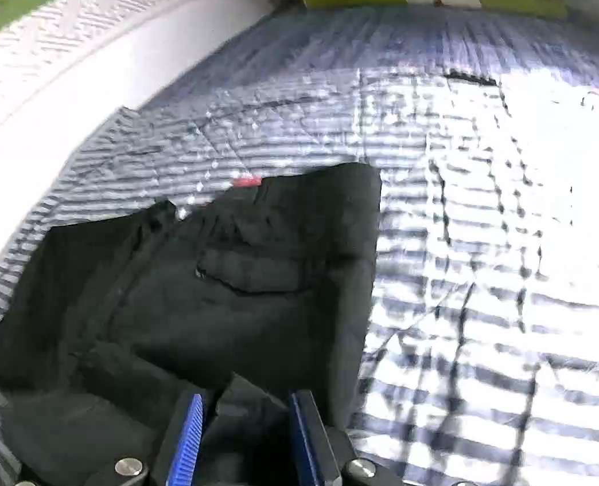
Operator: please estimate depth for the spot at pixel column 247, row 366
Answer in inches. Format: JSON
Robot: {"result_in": 7.4}
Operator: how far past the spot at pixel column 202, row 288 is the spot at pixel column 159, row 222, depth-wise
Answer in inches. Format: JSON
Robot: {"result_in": 2.6}
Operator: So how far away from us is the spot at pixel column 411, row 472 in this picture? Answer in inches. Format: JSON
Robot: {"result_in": 5.9}
